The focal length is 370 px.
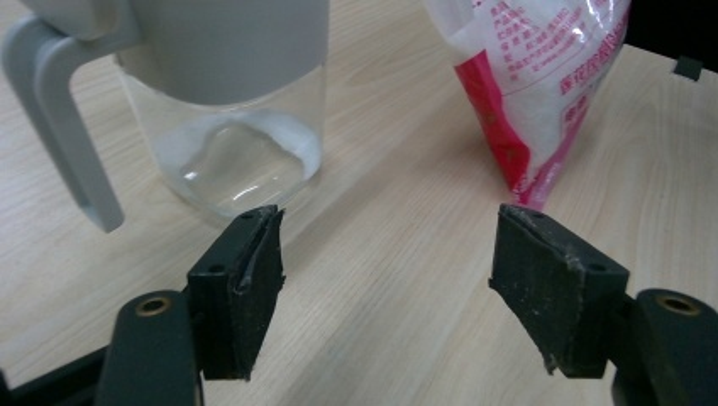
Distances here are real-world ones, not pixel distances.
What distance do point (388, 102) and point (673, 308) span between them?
0.22 m

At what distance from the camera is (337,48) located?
12.26 inches

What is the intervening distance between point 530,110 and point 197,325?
0.616ft

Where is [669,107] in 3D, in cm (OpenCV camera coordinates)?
(26.6, -8.2, 31.1)

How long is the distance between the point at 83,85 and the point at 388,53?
22.6 centimetres

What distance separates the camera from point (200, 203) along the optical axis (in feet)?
0.58

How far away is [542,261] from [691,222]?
206 mm

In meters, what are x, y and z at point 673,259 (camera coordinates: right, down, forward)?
(0.167, 0.030, 0.193)

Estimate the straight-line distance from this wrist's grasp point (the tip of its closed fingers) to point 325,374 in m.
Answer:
0.06

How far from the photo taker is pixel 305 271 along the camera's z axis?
164mm

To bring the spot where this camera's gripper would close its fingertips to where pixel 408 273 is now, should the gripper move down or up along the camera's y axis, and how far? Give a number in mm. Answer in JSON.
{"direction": "down", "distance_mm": 25}

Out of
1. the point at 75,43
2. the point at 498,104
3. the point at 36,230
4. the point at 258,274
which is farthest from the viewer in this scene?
the point at 498,104

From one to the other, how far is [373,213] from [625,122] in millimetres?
232

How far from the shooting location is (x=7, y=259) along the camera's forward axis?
0.500ft

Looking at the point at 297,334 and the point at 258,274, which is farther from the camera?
the point at 297,334

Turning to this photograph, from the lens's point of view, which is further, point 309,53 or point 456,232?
point 456,232

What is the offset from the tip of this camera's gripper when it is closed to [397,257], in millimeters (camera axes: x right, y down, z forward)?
(8, 18, 61)

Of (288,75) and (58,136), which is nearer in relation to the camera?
(58,136)

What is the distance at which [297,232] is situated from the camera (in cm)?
17.8

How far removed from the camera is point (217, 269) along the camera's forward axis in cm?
6.9

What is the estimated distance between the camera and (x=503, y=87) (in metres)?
0.19

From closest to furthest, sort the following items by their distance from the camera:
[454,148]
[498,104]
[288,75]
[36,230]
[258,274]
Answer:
[258,274] < [288,75] < [36,230] < [498,104] < [454,148]

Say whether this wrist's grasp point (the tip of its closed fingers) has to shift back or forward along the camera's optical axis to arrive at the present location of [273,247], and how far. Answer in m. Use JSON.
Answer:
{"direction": "back", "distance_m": 0.024}

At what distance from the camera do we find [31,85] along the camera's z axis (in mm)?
108

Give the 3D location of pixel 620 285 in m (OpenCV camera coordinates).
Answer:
(0.048, 0.015, 0.067)

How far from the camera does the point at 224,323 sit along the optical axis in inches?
2.62

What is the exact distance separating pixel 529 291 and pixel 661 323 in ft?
0.09
